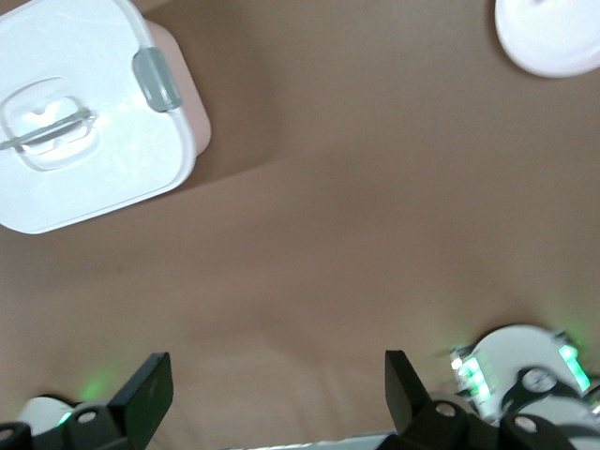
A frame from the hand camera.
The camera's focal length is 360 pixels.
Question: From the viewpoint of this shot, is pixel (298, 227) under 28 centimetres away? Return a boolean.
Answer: False

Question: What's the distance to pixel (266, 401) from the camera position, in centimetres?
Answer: 79.8 centimetres.

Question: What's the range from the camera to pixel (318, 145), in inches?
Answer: 22.1 inches.

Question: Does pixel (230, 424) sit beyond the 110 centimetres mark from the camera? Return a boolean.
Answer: False

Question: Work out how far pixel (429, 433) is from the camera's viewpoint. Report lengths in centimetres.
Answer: 9.3 centimetres.

